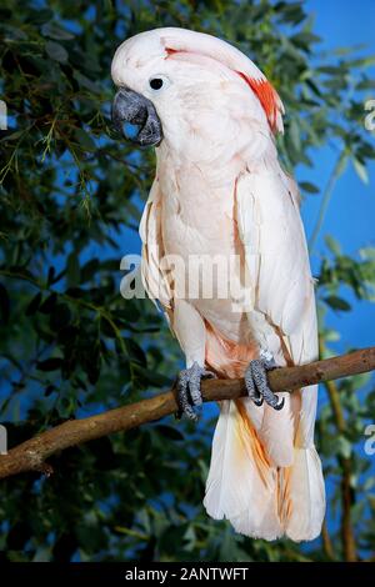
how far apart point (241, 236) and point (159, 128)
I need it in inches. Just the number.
4.8
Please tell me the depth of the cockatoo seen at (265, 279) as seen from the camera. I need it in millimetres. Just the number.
1216
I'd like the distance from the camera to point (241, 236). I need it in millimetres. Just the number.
1212
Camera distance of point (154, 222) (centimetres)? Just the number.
129.1
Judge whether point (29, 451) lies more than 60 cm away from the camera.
yes
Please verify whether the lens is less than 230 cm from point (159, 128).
yes
